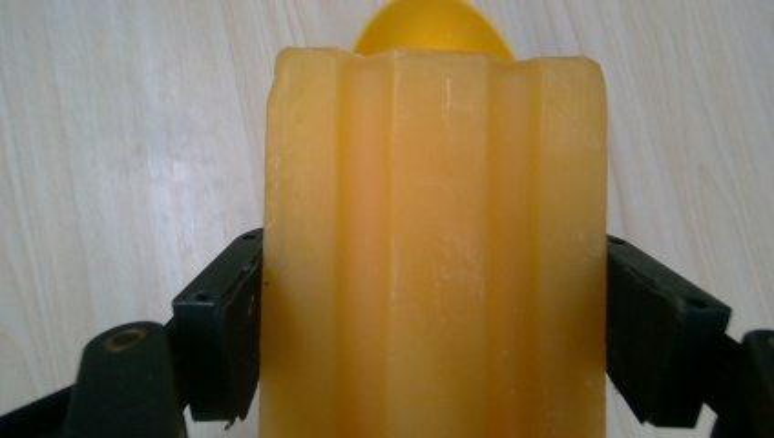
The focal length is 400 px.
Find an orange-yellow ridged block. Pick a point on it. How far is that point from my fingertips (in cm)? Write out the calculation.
Where the fingertips would meet: at (417, 241), depth ≈ 11.2 cm
Orange-yellow ridged block: at (433, 314), depth ≈ 7.1 cm
Ahead = object depth - fingertip depth = 7.1 - 11.2 = -4.1 cm
Right of the fingertips ≈ 0.0 cm
Down from the fingertips ≈ 1.1 cm
Distance = sqrt(ahead^2 + right^2 + down^2) = sqrt((-4.1)^2 + 0.0^2 + 1.1^2) = 4.2 cm
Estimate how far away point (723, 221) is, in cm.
21.2
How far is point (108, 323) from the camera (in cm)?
18.2
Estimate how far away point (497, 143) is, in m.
0.074
